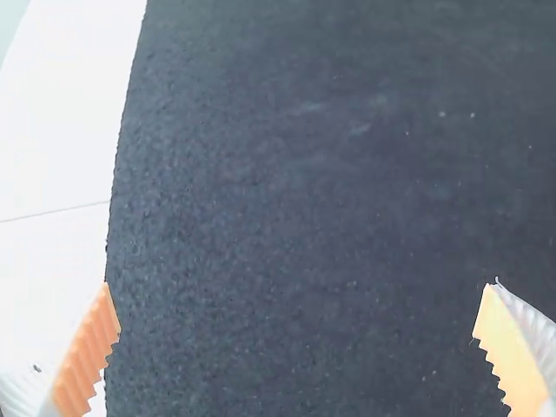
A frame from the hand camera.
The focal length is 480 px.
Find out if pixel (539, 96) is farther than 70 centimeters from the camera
no
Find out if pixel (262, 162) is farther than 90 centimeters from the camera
no
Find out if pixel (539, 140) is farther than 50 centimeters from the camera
no
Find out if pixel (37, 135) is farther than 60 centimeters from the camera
no
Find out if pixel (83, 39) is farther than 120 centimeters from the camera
no
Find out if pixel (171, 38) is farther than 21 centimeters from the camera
yes
